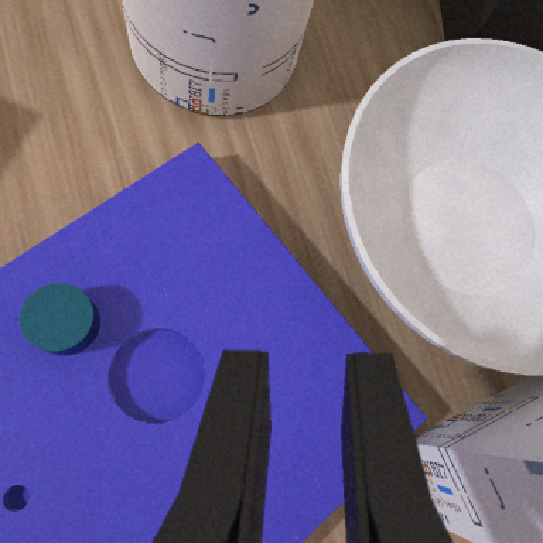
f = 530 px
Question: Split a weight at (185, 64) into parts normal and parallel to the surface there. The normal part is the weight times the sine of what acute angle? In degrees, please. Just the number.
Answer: 0

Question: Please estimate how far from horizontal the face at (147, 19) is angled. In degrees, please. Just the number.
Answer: 90

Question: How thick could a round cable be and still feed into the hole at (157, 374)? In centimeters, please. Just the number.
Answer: 3

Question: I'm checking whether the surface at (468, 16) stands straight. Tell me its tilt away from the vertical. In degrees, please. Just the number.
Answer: 0

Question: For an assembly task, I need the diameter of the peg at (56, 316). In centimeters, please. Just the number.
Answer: 2

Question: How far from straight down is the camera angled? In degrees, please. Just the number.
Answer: 17

